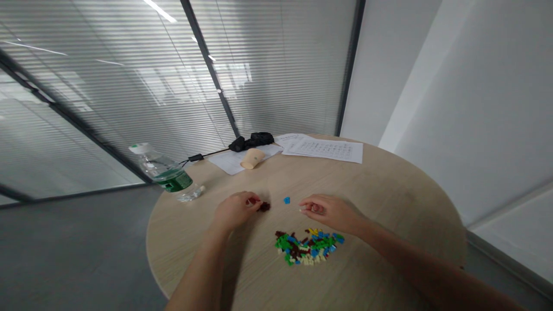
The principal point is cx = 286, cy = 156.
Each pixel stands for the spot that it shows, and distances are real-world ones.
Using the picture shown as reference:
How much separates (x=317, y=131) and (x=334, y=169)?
3.659ft

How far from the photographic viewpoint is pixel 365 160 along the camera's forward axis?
0.53 metres

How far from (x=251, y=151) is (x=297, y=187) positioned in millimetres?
251

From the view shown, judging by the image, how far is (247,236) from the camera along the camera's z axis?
0.951 ft

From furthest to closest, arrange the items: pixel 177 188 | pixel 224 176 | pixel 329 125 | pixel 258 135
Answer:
pixel 329 125
pixel 258 135
pixel 224 176
pixel 177 188

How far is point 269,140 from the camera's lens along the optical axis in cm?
70.4

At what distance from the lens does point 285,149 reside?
0.65 metres

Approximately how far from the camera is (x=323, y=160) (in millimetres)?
551

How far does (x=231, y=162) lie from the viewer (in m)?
0.57

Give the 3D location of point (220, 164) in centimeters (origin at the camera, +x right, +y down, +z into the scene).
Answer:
(-27.3, 4.4, 56.9)

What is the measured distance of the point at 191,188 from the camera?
0.44 m

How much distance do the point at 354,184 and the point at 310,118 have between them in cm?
133.2

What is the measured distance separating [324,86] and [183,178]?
1.50m

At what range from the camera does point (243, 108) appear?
2.18m

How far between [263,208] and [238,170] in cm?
23.2

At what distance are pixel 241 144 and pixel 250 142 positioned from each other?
0.163 ft

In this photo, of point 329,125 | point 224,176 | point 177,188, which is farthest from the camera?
point 329,125

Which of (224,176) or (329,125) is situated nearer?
(224,176)

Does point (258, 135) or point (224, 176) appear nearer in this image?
point (224, 176)

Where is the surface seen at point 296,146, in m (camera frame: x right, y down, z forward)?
(0.050, -0.062, 0.679)

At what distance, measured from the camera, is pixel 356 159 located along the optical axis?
54.1cm

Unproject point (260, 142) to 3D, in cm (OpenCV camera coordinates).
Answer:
(-12.6, -8.7, 68.6)
